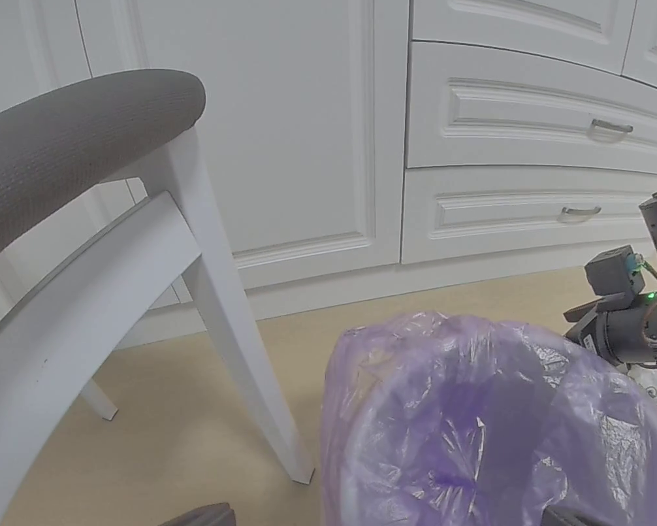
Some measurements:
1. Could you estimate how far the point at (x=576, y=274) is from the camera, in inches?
26.9 in.
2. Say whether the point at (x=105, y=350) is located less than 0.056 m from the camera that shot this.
No.
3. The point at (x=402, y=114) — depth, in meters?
0.471 m.
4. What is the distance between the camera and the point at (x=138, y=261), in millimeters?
149 mm.
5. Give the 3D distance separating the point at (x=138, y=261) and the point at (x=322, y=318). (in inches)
20.1 in.
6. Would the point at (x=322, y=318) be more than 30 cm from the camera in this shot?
Yes.
